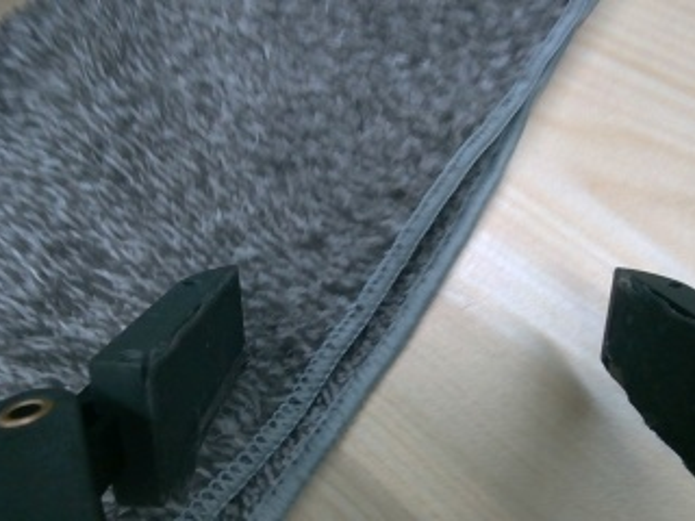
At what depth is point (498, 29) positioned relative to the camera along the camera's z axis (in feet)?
0.504

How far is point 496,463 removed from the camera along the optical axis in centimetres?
10.1

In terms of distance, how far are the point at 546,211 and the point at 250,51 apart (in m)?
0.099

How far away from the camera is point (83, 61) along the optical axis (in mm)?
143

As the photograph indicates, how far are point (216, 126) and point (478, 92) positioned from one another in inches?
3.05

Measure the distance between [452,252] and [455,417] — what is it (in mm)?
42

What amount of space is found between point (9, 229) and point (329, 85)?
85 millimetres

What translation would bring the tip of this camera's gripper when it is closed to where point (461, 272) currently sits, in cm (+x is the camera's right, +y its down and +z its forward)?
(1.3, -0.3, 1.0)

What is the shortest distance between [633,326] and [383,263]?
0.052 metres

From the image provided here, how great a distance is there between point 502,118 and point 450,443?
9.3 centimetres

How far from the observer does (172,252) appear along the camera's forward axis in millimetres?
106

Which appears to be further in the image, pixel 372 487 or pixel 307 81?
pixel 307 81

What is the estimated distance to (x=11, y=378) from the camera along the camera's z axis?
0.096 m

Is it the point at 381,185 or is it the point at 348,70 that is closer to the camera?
the point at 381,185

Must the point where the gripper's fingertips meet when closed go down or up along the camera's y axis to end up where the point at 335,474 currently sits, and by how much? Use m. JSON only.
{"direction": "down", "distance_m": 0.039}

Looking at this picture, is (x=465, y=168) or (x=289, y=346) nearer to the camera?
(x=289, y=346)

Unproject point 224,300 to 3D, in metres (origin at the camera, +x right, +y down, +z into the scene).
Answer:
(-0.021, 0.007, 0.083)

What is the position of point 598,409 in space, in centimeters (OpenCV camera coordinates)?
(5.8, 3.4, 10.4)

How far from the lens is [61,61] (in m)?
0.144

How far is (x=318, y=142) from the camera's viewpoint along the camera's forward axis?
0.123 meters

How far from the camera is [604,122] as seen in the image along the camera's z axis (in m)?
0.140

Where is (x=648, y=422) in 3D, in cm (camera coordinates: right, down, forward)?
(5.1, 2.7, 7.6)

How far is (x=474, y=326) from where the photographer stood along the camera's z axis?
0.115 metres

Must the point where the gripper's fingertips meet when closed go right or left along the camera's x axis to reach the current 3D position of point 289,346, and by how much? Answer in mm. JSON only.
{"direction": "left", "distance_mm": 28}

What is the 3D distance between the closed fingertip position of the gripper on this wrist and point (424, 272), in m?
0.009
